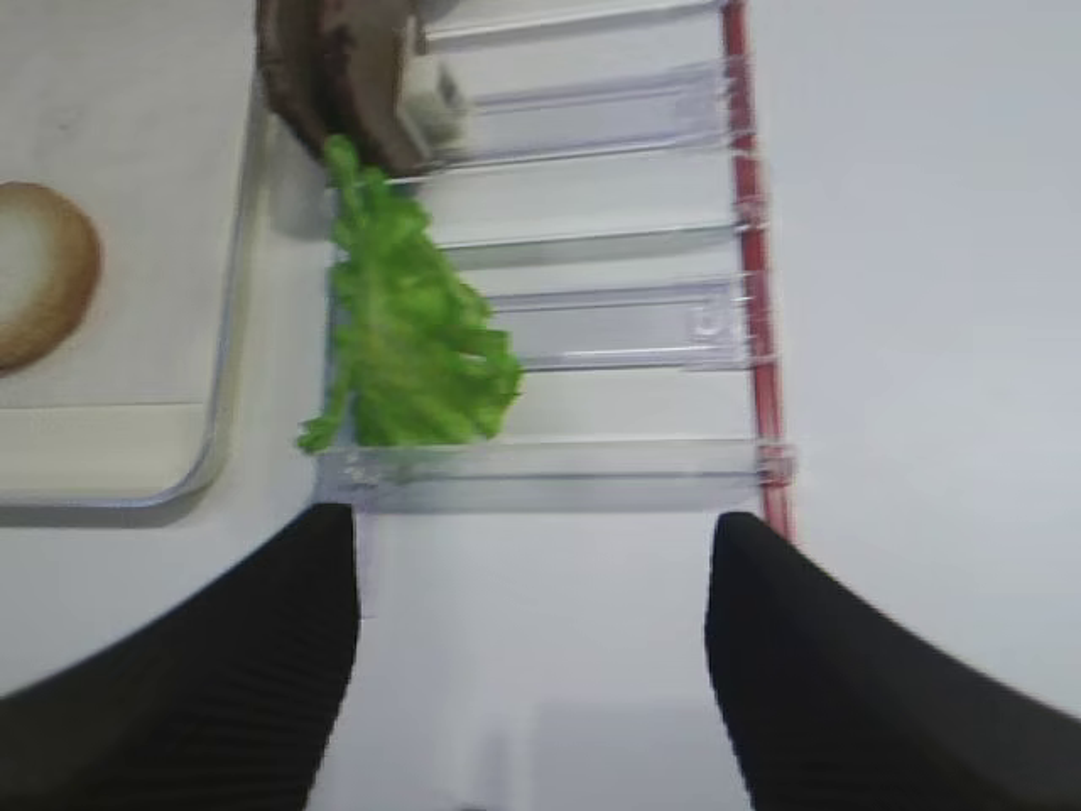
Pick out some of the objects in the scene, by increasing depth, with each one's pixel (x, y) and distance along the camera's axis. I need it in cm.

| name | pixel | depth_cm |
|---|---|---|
| green lettuce leaf | [416, 359] | 29.3 |
| brown bread bun | [49, 250] | 39.2 |
| white tray | [144, 114] | 42.7 |

